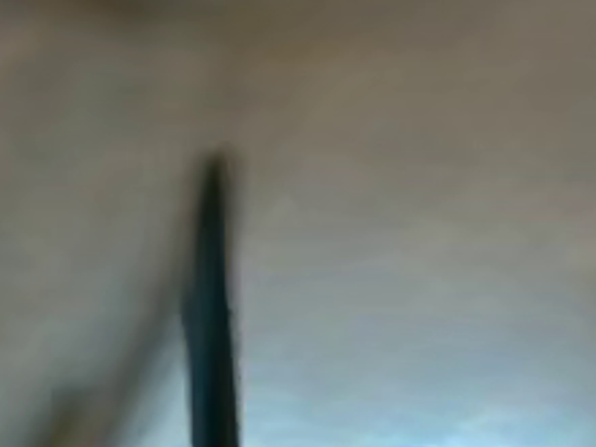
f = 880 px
**What's the depth of the spot at x=144, y=237 in this frame?**
about 18.5 centimeters

**What's the depth of the spot at x=112, y=90 in this frame?**
about 18.0 centimeters

**What's the depth of the spot at x=33, y=188 in this frame?**
about 18.2 centimeters

**What's the depth of the spot at x=14, y=212 in this frame?**
about 18.3 centimeters

